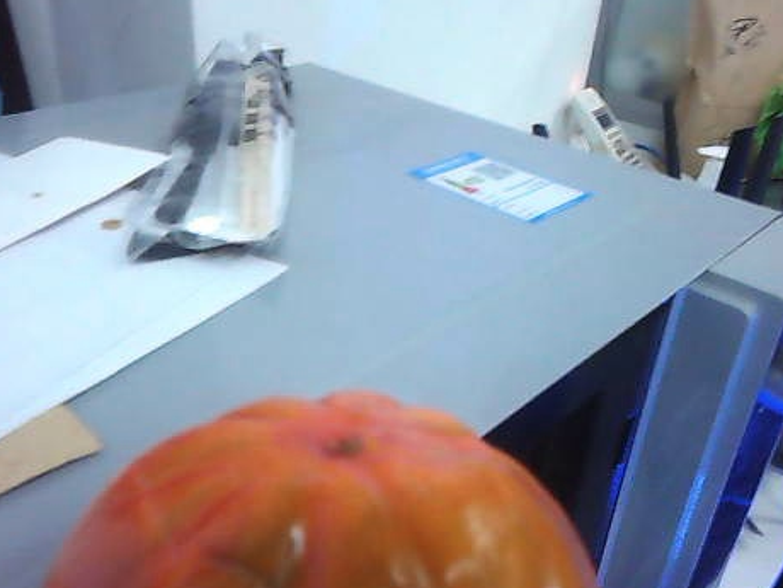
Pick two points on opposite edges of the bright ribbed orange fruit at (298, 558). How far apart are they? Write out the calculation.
Actual size ≈ 5.7 cm
Edges: (58, 558), (586, 558)
Size in the image = 586 - 58 = 528 px
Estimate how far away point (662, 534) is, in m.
0.315
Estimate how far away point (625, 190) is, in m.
0.328
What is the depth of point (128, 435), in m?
0.173
